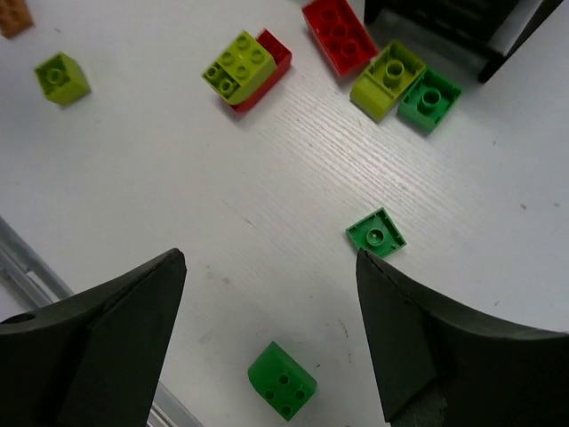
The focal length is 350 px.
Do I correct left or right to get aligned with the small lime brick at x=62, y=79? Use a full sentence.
For alignment with the small lime brick at x=62, y=79, the direction of travel is left.
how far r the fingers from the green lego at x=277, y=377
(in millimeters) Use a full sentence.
The distance separating the green lego at x=277, y=377 from the fingertips is 150 millimeters.
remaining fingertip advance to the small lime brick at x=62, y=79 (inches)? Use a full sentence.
The remaining forward travel before the fingers are even with the small lime brick at x=62, y=79 is 8.1 inches.
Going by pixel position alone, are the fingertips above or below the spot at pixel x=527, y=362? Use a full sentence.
In the photo, the fingertips are above the spot at pixel x=527, y=362.
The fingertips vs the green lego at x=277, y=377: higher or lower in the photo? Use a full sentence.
In the photo, the fingertips appear higher than the green lego at x=277, y=377.
